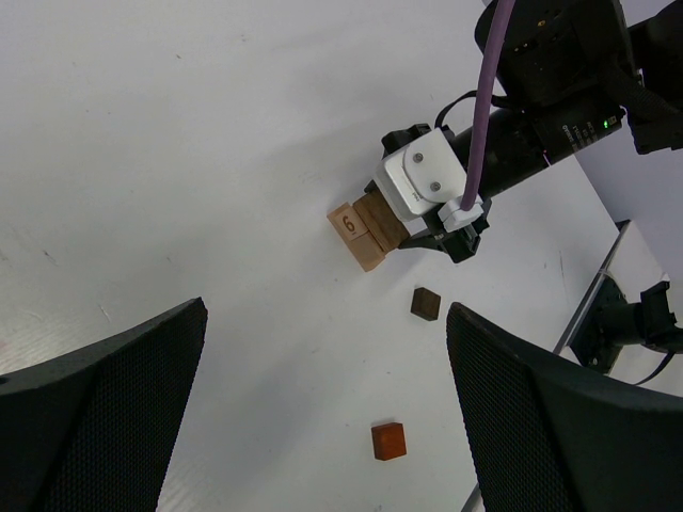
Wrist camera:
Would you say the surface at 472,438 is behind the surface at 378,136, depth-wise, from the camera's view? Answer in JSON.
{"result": false}

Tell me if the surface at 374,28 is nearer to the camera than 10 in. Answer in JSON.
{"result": false}

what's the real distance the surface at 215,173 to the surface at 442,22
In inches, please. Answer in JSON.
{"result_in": 19.2}

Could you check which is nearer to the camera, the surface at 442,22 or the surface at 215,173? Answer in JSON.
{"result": "surface at 215,173"}

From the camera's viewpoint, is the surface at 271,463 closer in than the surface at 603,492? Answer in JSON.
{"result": false}

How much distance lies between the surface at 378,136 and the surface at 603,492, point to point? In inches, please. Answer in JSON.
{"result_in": 19.5}

